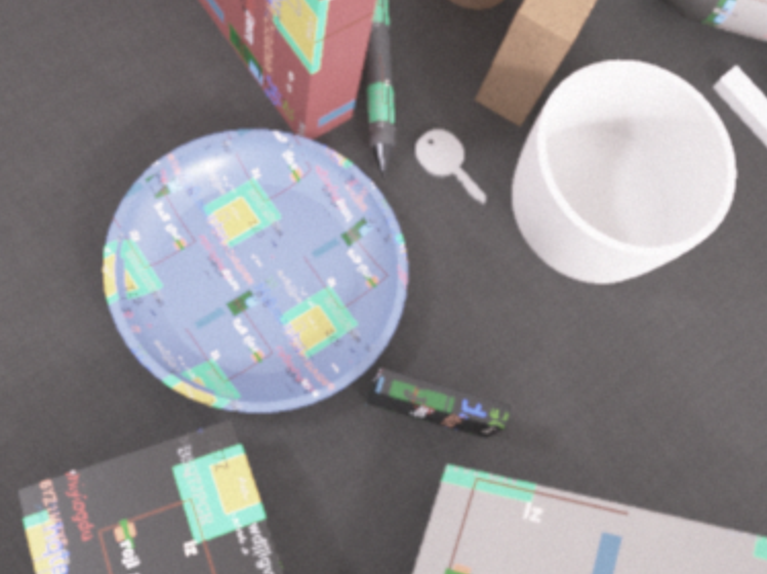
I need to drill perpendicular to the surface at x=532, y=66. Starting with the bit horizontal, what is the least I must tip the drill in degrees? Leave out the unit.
0
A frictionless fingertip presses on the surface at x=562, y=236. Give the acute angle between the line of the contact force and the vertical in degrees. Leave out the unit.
87
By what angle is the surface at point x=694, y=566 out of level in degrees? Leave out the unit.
38
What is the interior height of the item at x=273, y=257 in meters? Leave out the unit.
0.019
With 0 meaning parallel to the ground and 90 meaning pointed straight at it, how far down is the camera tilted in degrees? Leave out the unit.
71
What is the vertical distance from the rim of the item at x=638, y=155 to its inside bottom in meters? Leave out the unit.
0.059
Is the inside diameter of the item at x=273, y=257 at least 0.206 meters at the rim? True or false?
false
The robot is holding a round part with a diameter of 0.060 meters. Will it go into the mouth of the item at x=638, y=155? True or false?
true
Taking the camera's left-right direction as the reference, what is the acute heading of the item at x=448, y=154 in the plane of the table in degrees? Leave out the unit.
48
